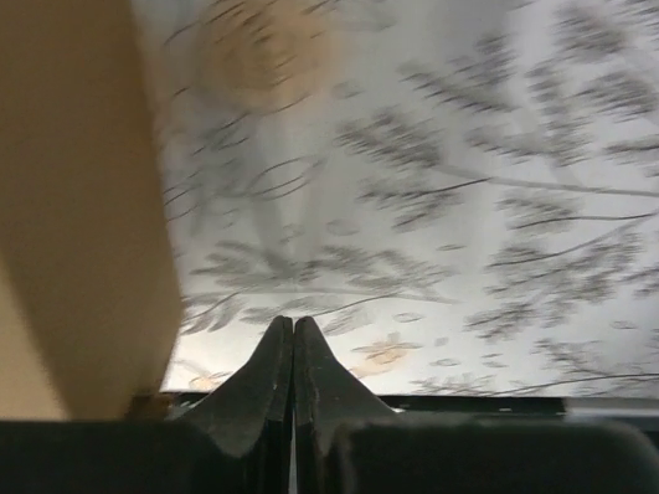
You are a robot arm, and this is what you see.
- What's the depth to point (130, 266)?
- about 11.9 cm
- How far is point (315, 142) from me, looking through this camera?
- about 12.8 cm
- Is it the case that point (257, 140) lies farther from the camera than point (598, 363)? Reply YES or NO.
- NO
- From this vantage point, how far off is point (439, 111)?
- about 12.2 cm
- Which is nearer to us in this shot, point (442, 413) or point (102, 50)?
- point (102, 50)
